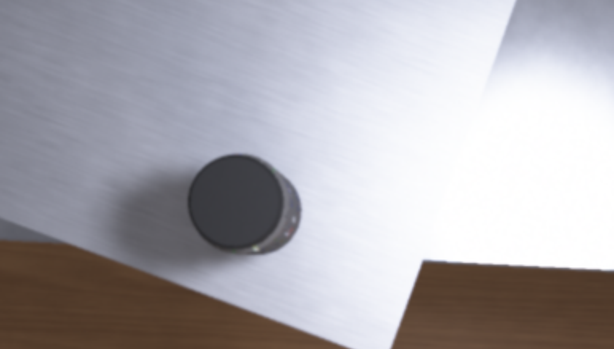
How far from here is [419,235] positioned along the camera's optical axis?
2.468 feet

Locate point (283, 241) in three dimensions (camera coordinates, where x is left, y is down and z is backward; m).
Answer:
(0.015, 0.045, -0.718)

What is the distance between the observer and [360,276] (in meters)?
0.753

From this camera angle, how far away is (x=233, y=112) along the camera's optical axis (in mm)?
770

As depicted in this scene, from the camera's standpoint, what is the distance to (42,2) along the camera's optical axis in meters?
0.787

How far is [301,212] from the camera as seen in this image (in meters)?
0.751

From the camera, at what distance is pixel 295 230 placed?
736 millimetres

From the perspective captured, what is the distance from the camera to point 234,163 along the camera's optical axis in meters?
0.641

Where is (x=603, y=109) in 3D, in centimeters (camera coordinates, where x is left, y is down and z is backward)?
(-20.9, -4.6, -75.2)

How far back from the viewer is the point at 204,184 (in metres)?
0.642

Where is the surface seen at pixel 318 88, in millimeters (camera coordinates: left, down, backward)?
(-9, -61, -766)

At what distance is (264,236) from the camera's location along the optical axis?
0.638 meters
